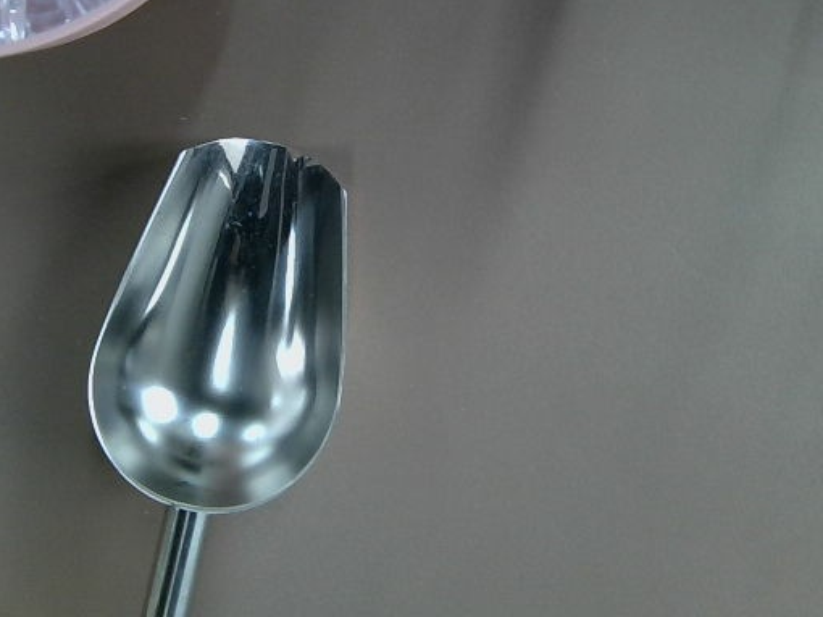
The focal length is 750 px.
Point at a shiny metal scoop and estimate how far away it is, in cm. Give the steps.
Location: (215, 381)
Edge pixels: (101, 331), (328, 430)
Size in the image = √((328 - 101)² + (430 - 331)²) = 248 px
Real size ≈ 9.6 cm
Distance = focal length × real size / size in the image = 750 × 9.6 / 248 = 29.0 cm
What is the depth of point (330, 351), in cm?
29.6
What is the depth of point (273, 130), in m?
0.32
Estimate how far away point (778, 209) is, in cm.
32.2
